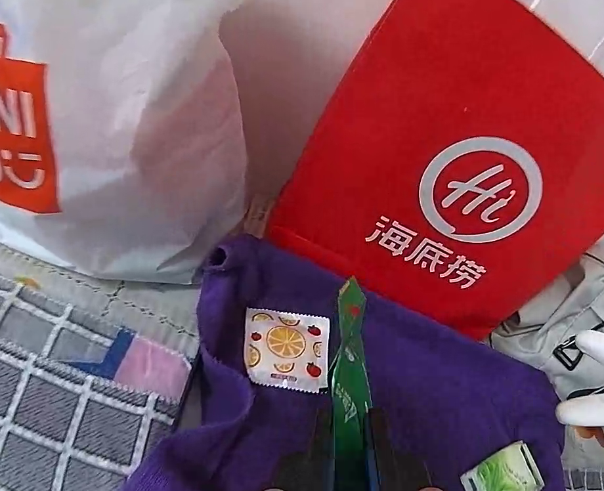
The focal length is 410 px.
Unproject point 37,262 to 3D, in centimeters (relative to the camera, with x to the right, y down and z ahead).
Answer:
(-19.1, 0.3, 24.7)

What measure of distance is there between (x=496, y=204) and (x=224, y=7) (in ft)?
0.68

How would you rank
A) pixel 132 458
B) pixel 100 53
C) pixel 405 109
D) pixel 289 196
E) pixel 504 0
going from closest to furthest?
1. pixel 100 53
2. pixel 504 0
3. pixel 132 458
4. pixel 405 109
5. pixel 289 196

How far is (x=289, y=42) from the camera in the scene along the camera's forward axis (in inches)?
12.09

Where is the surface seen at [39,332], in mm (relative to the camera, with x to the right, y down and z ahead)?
(-172, 47, 219)

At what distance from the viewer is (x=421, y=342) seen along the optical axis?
0.33 metres

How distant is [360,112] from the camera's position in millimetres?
234

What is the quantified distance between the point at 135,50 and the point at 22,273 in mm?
187

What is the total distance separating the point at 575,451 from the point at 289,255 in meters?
0.39

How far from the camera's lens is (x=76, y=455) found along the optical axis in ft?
0.59

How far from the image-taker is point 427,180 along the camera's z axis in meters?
0.25

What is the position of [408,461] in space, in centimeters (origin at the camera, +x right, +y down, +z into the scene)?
(2.4, 4.9, 8.1)

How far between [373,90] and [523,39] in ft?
0.31

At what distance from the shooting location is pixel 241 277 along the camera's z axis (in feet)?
0.91

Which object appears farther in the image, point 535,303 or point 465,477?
point 535,303

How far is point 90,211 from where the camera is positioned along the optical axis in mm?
195

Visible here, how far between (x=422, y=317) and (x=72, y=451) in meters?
0.28

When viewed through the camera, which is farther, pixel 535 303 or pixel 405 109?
pixel 535 303

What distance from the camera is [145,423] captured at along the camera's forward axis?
212mm

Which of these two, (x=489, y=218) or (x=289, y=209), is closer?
(x=489, y=218)

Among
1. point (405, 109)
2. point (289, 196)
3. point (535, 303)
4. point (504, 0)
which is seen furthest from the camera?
point (535, 303)

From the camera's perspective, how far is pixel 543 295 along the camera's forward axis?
343mm

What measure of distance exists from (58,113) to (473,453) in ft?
1.21
